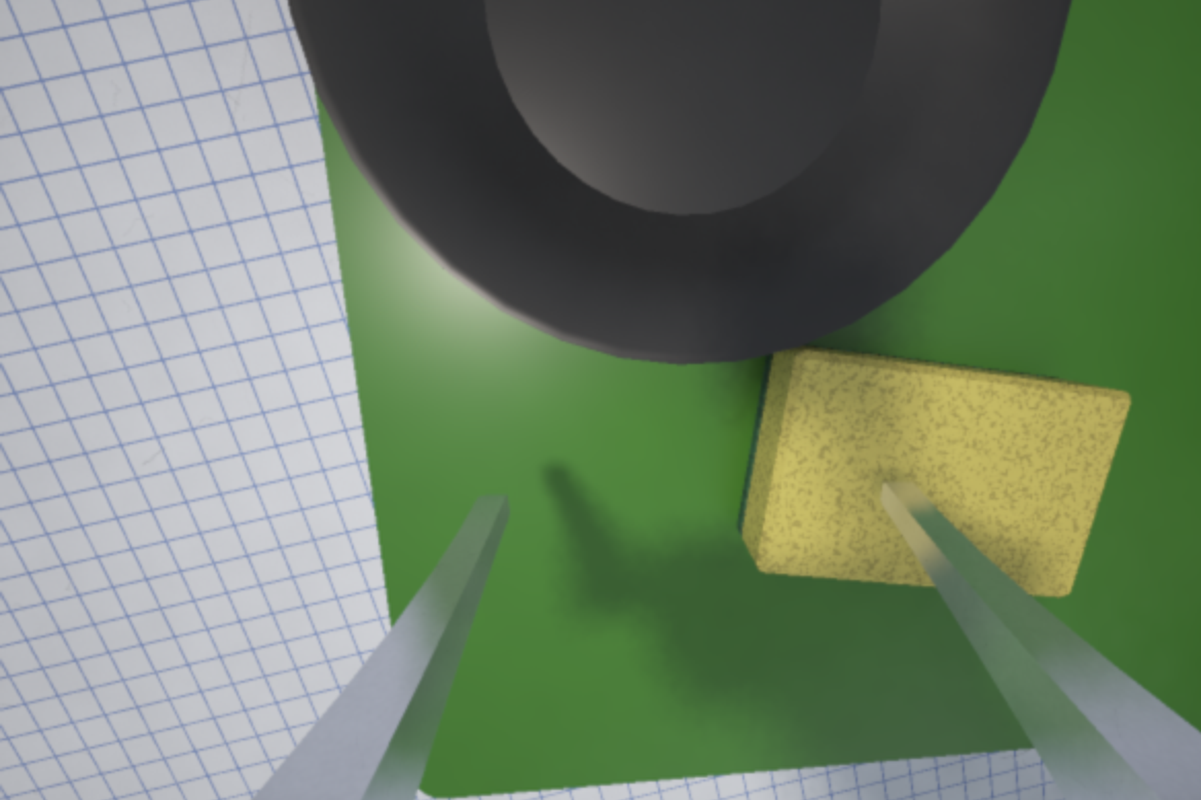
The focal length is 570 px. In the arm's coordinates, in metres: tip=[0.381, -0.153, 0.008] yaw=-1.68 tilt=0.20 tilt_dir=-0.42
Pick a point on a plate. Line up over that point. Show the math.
Plate: pixel (681, 110)
Spot straight below the gripper: (675, 446)
Offset right in the picture ≈ 0.003 m
Offset up in the picture ≈ 0.093 m
Picture right, in the arm's axes = (cos(yaw), sin(yaw)) = (cos(-1.68), sin(-1.68)) = (-0.109, -0.994)
Picture up, in the arm's axes = (-sin(yaw), cos(yaw)) = (0.994, -0.109)
Move = offset right * picture right + offset up * picture up = 0.003 * (-0.109, -0.994) + 0.093 * (0.994, -0.109) = (0.092, -0.013) m
Target = tip + move = (0.381, -0.153) + (0.092, -0.013) = (0.473, -0.166) m
Distance to move = sqrt(0.092^2 + (-0.013)^2) = 0.093 m
Lined up before moving (within 0.02 m)? 0.093 >= 0.02, so no
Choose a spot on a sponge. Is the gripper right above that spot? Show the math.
Sponge: pixel (938, 439)
Spot straight below the gripper: (675, 446)
Offset right in the picture ≈ 0.067 m
Offset up in the picture ≈ 0.006 m
Picture right, in the arm's axes = (cos(yaw), sin(yaw)) = (cos(-1.68), sin(-1.68)) = (-0.109, -0.994)
Picture up, in the arm's axes = (-sin(yaw), cos(yaw)) = (0.994, -0.109)
Move = offset right * picture right + offset up * picture up = 0.067 * (-0.109, -0.994) + 0.006 * (0.994, -0.109) = (-0.001, -0.067) m
Target = tip + move = (0.381, -0.153) + (-0.001, -0.067) = (0.380, -0.220) m
Distance to move = sqrt((-0.001)^2 + (-0.067)^2) = 0.067 m
Lined up (within 0.02 m)? 0.067 >= 0.02, so no
